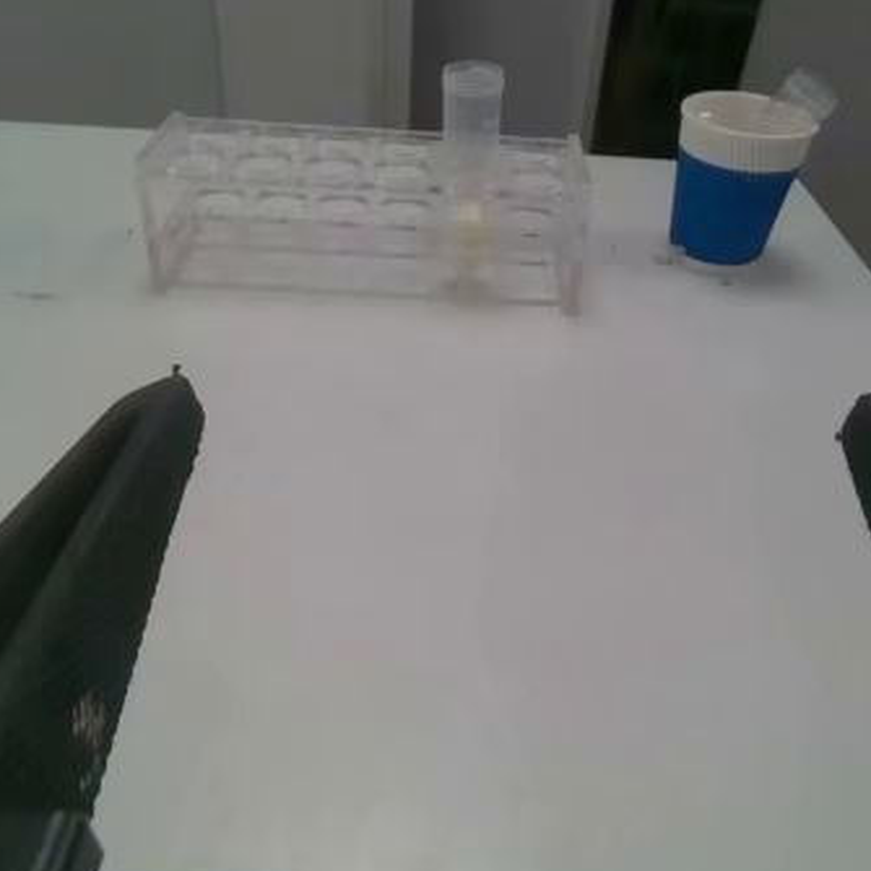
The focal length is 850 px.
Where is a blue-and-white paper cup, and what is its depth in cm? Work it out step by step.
Location: (744, 139)
Edges: (736, 263), (752, 94)
Apparent size = sqrt((752 - 736)**2 + (263 - 94)**2) = 170 px
Physical size ~ 10.0 cm
Depth = focal length * physical size / apparent size = 850 * 10.0 / 170 = 50.0 cm
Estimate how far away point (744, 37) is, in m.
2.294
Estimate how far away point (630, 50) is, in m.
2.589
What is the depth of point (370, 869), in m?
0.242
